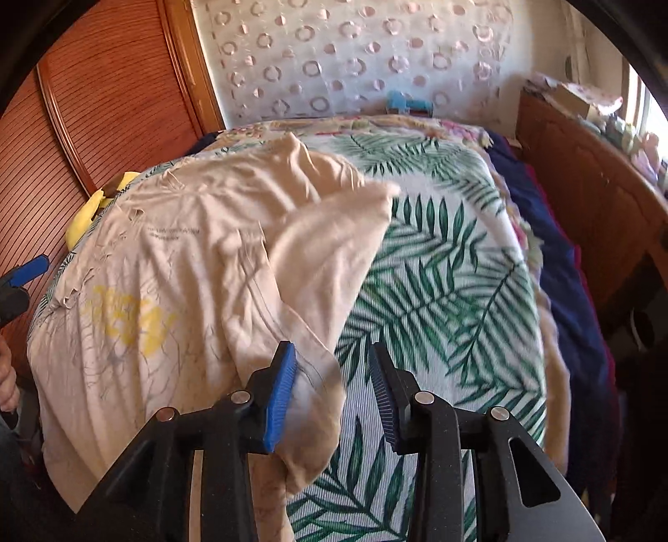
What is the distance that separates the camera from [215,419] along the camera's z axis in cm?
7.1

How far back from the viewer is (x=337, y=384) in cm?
13.5

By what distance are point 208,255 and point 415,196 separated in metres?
0.20

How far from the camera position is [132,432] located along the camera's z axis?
0.12 meters

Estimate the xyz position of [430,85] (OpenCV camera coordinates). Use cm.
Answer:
(68.2, -138.8, 129.8)

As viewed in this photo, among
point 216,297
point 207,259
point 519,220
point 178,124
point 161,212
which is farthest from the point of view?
point 178,124

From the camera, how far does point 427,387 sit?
5.22 inches

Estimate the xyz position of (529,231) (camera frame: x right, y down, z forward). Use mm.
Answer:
(527, -143, 535)

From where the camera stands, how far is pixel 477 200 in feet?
0.72

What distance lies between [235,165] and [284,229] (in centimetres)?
20.2

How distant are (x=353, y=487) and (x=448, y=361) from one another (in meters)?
0.09

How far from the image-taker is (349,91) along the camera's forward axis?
148.7 centimetres

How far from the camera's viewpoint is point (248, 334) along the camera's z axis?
0.15 m

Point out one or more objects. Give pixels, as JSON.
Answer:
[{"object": "slatted wooden door", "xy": [105, 104]}]

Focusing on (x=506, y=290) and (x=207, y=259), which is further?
(x=207, y=259)

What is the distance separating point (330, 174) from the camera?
0.25 metres

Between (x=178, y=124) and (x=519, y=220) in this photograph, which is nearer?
(x=519, y=220)

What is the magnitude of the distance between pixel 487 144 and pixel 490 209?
1.00 meters
